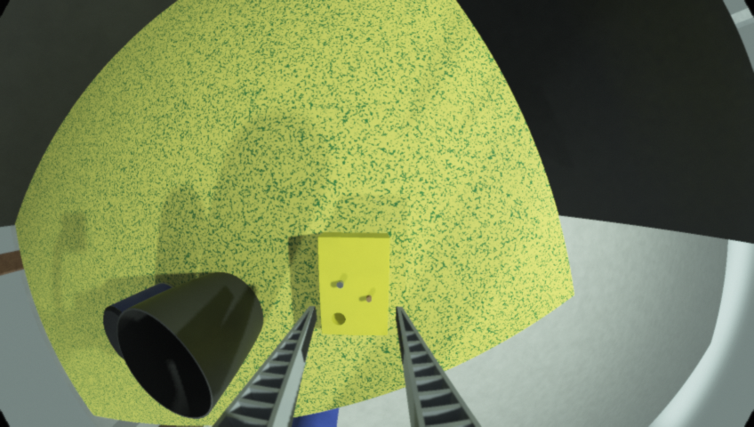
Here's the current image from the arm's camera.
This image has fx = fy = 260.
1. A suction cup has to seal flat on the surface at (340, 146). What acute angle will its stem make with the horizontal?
About 90°
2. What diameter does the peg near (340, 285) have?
About 0.7 centimetres
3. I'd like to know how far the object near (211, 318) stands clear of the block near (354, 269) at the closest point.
About 7.5 centimetres
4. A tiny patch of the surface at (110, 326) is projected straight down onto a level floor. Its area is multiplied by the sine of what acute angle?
About 90°
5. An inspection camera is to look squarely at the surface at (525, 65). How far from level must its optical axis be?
About 0°
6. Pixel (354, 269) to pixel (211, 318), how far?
About 14.1 centimetres
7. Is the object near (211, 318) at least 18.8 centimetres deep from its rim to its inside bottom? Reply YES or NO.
NO
